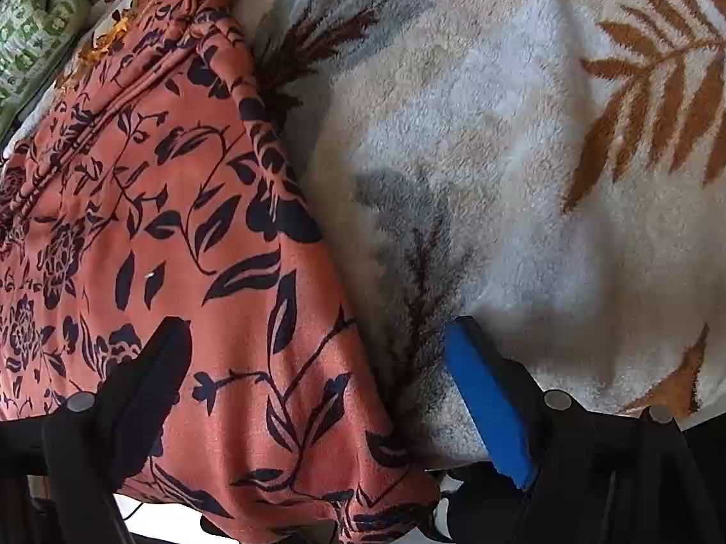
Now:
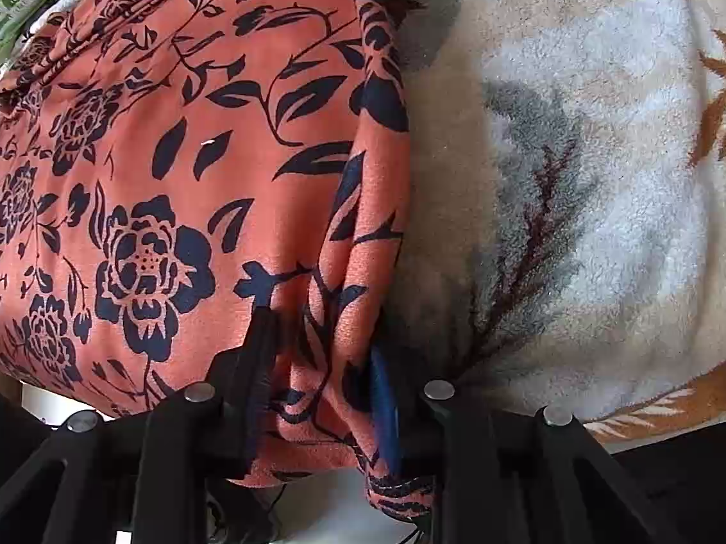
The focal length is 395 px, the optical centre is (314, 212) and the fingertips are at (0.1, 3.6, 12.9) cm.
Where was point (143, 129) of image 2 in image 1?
[104, 264]
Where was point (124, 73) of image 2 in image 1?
[83, 206]
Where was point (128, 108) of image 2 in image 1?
[90, 244]
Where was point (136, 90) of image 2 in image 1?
[94, 225]
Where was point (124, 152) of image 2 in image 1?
[93, 287]
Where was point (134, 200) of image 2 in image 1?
[108, 329]
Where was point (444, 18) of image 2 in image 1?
[318, 113]
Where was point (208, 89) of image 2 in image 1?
[145, 221]
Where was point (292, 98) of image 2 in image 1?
[205, 229]
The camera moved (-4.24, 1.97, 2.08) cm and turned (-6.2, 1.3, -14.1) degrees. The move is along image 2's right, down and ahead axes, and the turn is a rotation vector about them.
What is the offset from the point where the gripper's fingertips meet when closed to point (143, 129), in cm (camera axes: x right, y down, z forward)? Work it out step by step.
Same point in image 1: (104, 264)
Lens distortion: too large to triangulate
Depth by eye ~ 18.6 cm
Right of the camera ~ -8.8 cm
Down from the camera ~ -4.3 cm
Offset = (right, down, depth) - fingertips = (-8.8, -4.3, 18.6) - (0.1, 3.6, 12.9) = (-8.9, -7.9, 5.7) cm
Would the fingertips close on that exact spot? no
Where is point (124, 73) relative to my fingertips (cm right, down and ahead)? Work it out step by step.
Same point in image 1: (83, 206)
Lens distortion: too large to triangulate
Depth by eye ~ 24.2 cm
Right of the camera ~ -13.4 cm
Down from the camera ~ -9.8 cm
Offset = (right, down, depth) - fingertips = (-13.4, -9.8, 24.2) - (0.1, 3.6, 12.9) = (-13.5, -13.4, 11.3) cm
Would the fingertips close on that exact spot? no
